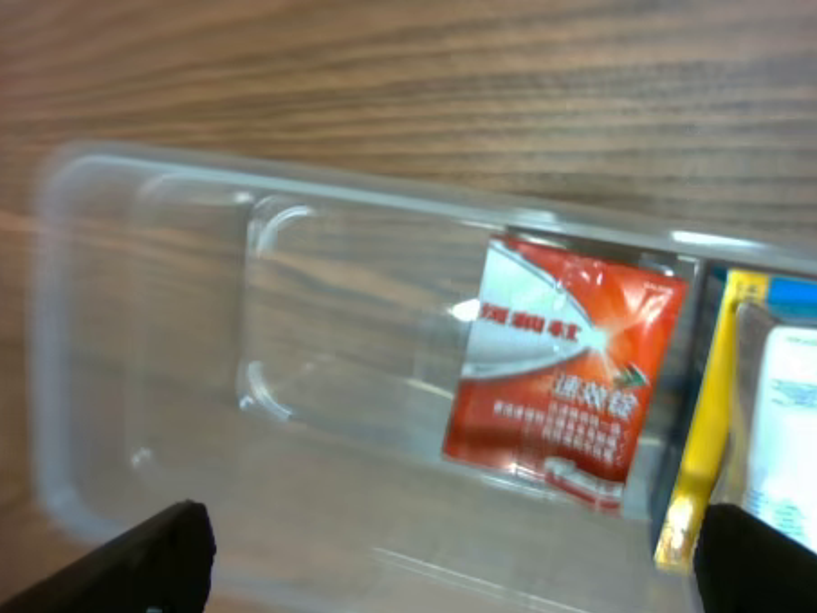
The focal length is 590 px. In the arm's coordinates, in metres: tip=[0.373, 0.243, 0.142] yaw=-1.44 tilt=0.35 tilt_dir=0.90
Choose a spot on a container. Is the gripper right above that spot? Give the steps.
Container: at (247, 334)
Spot straight below the gripper: (529, 360)
Offset right in the picture ≈ -0.138 m
Offset up in the picture ≈ -0.006 m, after correcting for the viewing angle (in raw pixels, the point is above the landing spot)
Picture right, in the arm's axes = (cos(yaw), sin(yaw)) = (cos(-1.44), sin(-1.44)) = (0.130, -0.991)
Picture up, in the arm's axes = (-sin(yaw), cos(yaw)) = (0.991, 0.130)
Move = offset right × picture right + offset up × picture up = -0.138 × (0.130, -0.991) + (-0.006) × (0.991, 0.130) = (-0.024, 0.136) m
Goal = tip + move = (0.373, 0.243) + (-0.024, 0.136) = (0.349, 0.379) m
Distance to move = √((-0.024)² + 0.136²) = 0.138 m
Lined up (within 0.02 m)? 0.138 ≥ 0.02, so no
